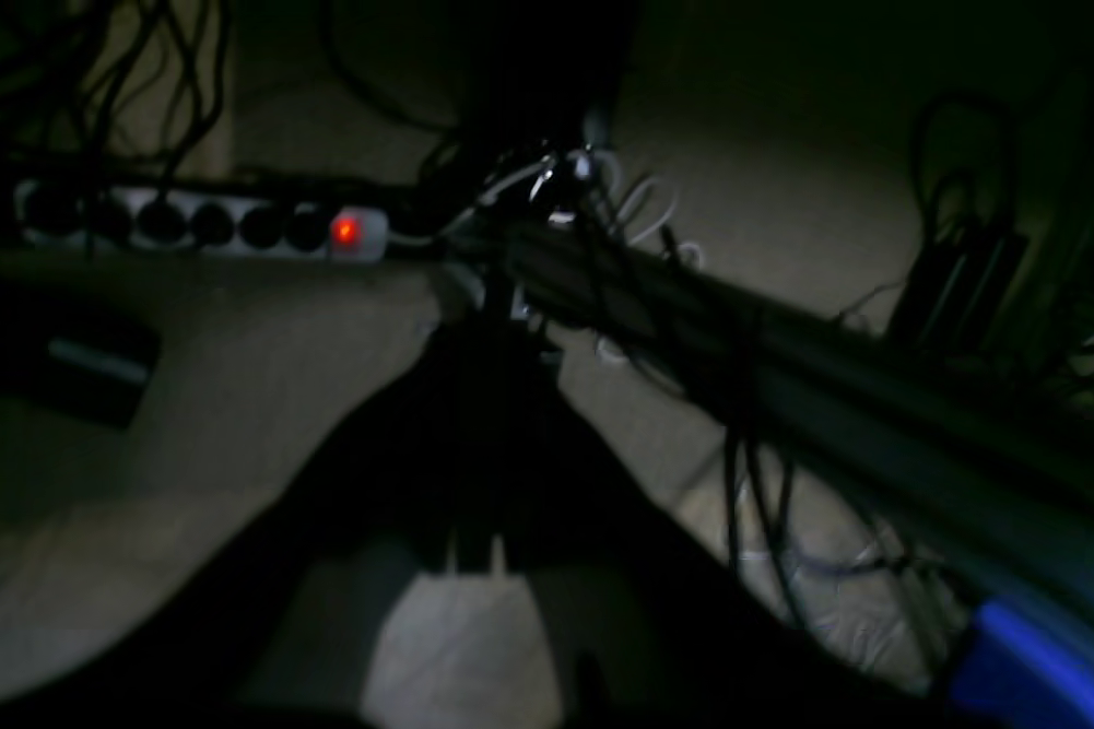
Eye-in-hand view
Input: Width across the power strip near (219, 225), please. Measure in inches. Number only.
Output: 2.0
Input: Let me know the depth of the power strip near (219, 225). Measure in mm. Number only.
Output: 519
